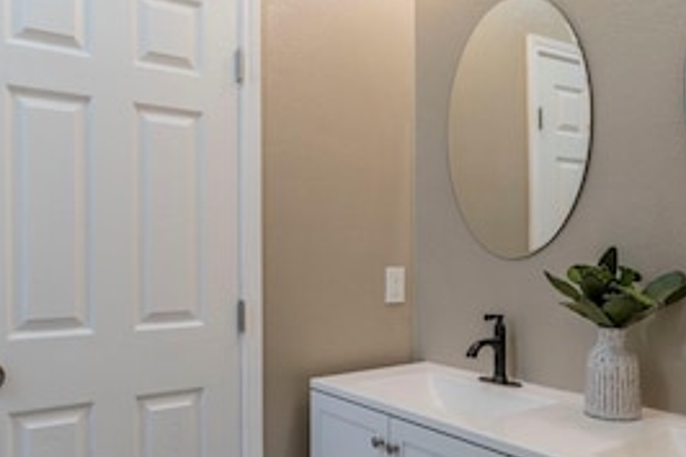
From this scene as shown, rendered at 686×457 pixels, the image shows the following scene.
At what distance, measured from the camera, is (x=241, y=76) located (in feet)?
6.29

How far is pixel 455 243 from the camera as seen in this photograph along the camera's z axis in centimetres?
214

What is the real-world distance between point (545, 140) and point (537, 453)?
968 mm

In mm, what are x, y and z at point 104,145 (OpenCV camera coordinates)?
(-624, -209, 1672)

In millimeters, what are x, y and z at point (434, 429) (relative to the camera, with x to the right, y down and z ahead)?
(217, 481, 1461)

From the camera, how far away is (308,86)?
2.07 m

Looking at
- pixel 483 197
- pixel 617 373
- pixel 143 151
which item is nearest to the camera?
pixel 617 373

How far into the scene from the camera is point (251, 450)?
1877 millimetres

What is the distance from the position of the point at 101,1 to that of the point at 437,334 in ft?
4.76

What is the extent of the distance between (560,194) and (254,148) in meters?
0.91

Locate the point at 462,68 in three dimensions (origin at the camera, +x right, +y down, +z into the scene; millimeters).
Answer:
(400, -524, 2152)

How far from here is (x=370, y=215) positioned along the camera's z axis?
219 centimetres

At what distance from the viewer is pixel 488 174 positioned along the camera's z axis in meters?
2.04

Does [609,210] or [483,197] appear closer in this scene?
[609,210]

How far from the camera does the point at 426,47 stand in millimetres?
2295

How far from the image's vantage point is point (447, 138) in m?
2.20

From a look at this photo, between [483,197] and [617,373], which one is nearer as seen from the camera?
[617,373]

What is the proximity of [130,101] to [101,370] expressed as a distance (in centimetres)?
72

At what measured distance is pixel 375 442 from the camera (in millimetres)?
1634

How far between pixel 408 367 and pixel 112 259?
104 centimetres

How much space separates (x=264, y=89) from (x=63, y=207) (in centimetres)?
70

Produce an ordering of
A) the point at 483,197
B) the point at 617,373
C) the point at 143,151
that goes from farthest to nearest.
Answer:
1. the point at 483,197
2. the point at 143,151
3. the point at 617,373

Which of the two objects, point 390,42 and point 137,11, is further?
point 390,42
